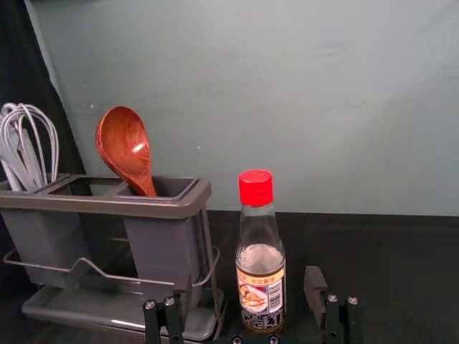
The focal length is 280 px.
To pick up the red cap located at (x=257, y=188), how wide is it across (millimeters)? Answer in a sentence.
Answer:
A gripper closing on the red cap located at (x=257, y=188) needs an opening of about 29 mm.
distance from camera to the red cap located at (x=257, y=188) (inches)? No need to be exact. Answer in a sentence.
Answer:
From where the picture was taken, the red cap located at (x=257, y=188) is about 9 in away.
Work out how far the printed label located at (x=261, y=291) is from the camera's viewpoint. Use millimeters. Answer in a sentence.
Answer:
The estimated depth of the printed label located at (x=261, y=291) from the camera is 251 mm.
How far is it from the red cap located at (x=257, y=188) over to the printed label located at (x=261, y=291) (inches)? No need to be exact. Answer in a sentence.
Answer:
The distance of the red cap located at (x=257, y=188) from the printed label located at (x=261, y=291) is about 4 in.
